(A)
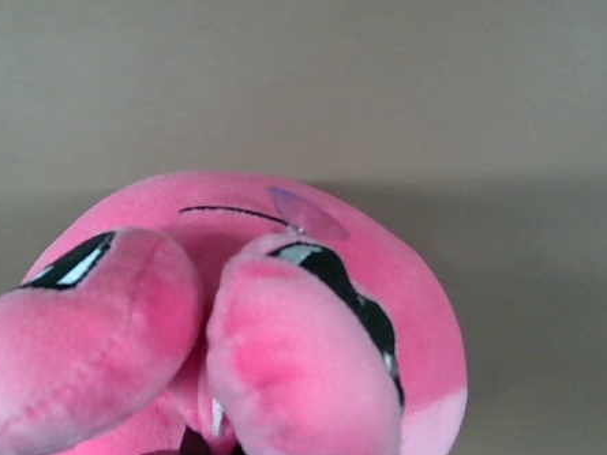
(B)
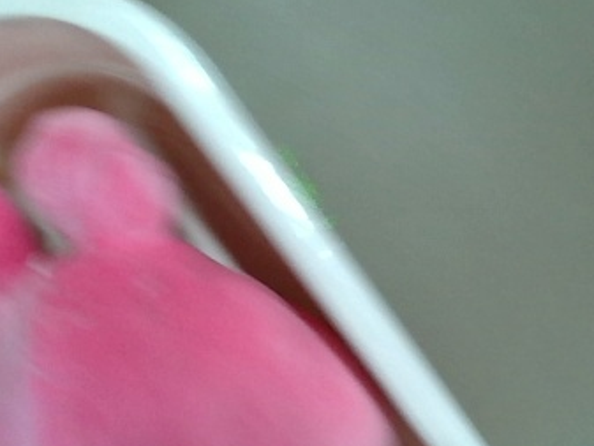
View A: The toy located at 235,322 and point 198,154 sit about 20 centimeters from each other.
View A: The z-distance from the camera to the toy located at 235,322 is 10 centimeters.
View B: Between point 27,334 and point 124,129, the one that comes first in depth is point 27,334.
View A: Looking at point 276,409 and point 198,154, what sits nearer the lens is point 276,409.
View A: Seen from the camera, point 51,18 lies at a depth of 27 centimeters.
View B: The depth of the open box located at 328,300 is 21 centimeters.
